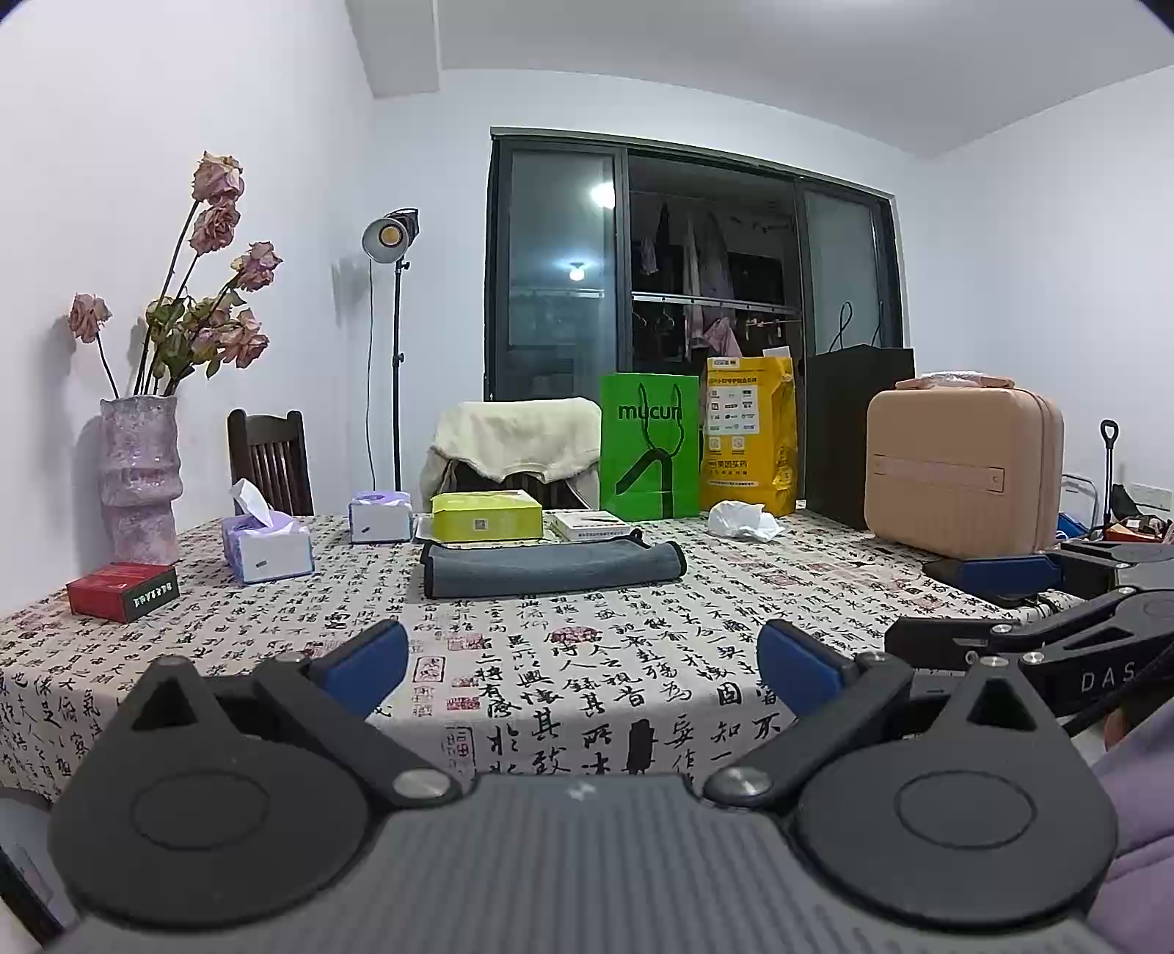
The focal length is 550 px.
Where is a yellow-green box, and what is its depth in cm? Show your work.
Location: (483, 514)
Edge pixels: (433, 518), (542, 514)
Size in pixels = sqrt((542 - 433)**2 + (518 - 514)**2) = 109 px
True size ~ 16.5 cm
Depth = focal length * true size / size in pixels = 550 * 16.5 / 109 = 83.3 cm
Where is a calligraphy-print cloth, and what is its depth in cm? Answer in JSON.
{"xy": [642, 677], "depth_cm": 37.6}
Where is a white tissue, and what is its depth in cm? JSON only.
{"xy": [735, 518], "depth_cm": 83.2}
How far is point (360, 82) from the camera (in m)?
1.745
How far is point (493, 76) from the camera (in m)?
2.117
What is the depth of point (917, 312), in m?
2.700
